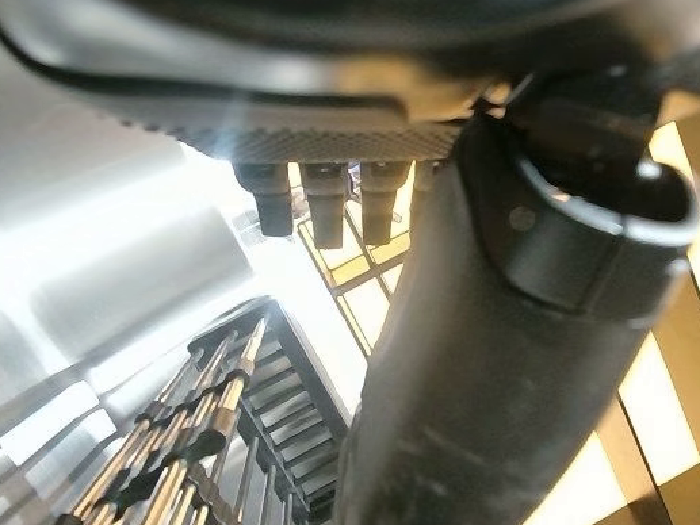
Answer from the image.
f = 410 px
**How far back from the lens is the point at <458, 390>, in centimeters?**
6.0 centimeters

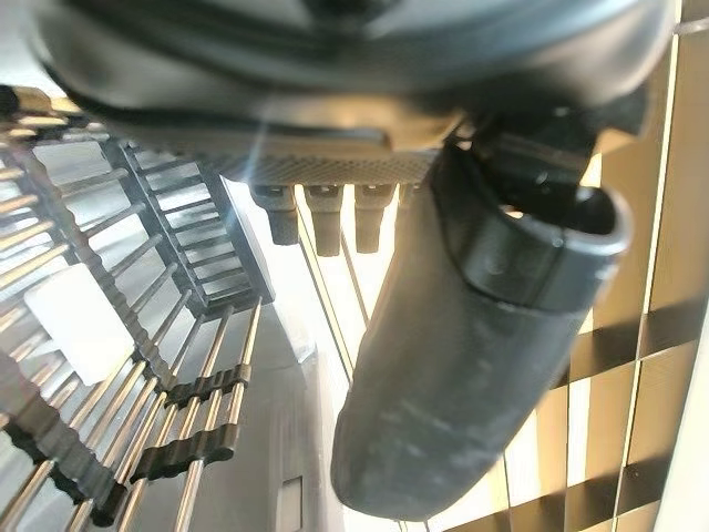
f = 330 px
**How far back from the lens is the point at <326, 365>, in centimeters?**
45.7 centimeters

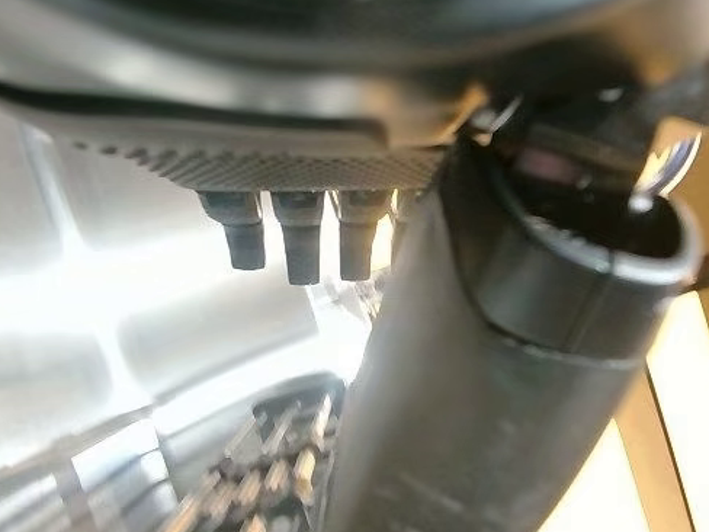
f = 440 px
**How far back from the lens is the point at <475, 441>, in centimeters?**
5.7 centimeters

